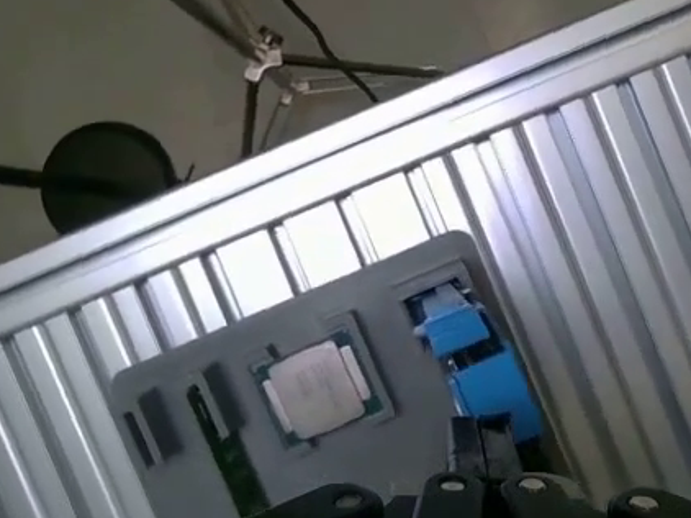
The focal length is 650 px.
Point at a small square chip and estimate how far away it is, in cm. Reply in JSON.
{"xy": [316, 387], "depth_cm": 32.8}
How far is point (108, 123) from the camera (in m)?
1.11
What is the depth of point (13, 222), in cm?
115.2
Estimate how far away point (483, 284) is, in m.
0.34
